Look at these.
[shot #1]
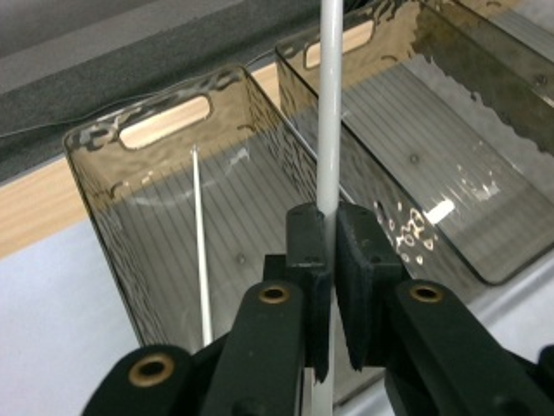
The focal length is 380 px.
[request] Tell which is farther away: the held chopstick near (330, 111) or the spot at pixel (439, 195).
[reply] The spot at pixel (439, 195).
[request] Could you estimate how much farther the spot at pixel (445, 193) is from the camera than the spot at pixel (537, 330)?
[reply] Approx. 59 mm.
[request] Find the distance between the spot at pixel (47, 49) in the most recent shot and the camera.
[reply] Approx. 1507 mm.
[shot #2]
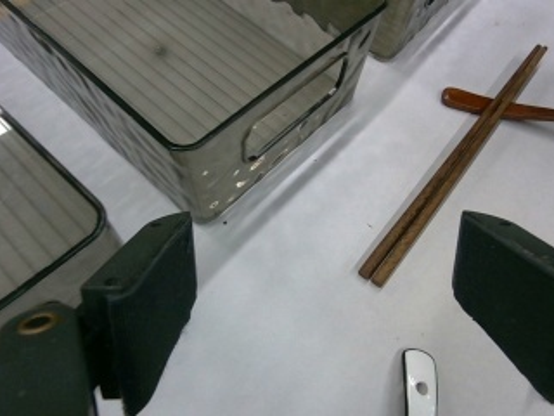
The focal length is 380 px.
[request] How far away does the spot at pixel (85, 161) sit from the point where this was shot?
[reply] Approx. 239 mm.
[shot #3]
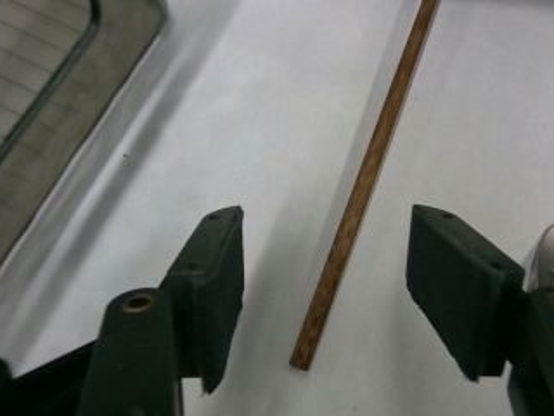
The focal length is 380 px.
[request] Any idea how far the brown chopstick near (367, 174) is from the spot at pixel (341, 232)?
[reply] Approx. 26 mm.
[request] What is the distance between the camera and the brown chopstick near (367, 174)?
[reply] Approx. 145 mm.
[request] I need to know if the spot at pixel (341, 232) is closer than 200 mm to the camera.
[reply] Yes.
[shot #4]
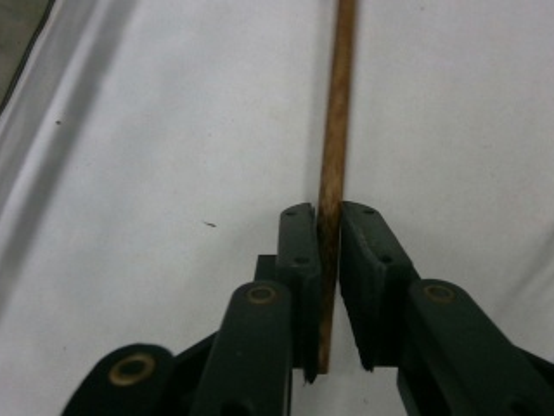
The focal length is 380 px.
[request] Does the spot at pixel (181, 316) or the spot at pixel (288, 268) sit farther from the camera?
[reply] The spot at pixel (181, 316).
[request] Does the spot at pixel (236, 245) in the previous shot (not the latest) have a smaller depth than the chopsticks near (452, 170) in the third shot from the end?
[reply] Yes.
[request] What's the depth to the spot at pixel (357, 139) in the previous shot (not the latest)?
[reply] Approx. 150 mm.
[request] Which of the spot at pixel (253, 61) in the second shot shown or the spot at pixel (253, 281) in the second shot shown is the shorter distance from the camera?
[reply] The spot at pixel (253, 281) in the second shot shown.
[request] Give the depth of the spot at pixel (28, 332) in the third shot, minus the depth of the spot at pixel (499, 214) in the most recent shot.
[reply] 20 mm.
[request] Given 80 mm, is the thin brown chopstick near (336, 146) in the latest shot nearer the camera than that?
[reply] No.
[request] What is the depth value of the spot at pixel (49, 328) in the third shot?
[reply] Approx. 131 mm.
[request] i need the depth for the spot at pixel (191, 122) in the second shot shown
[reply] Approx. 256 mm.
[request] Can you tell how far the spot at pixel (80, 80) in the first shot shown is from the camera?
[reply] Approx. 1410 mm.
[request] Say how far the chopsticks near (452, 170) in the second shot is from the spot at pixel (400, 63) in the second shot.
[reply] Approx. 108 mm.
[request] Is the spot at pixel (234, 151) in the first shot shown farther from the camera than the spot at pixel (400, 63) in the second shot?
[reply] Yes.
